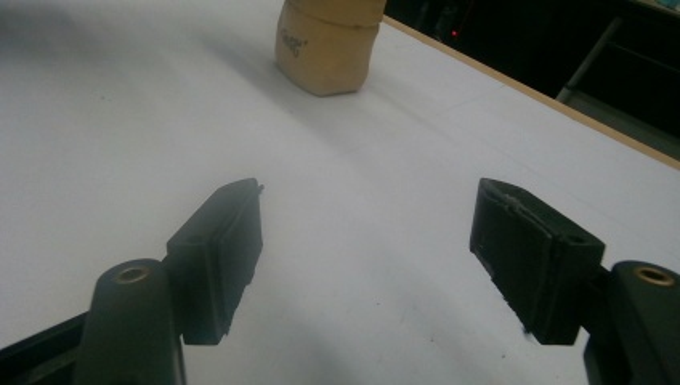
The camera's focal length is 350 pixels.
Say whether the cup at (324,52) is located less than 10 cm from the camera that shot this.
No
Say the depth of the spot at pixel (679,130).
I'd say 128.6 cm.
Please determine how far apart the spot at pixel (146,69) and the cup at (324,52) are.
Just about 13.3 cm.
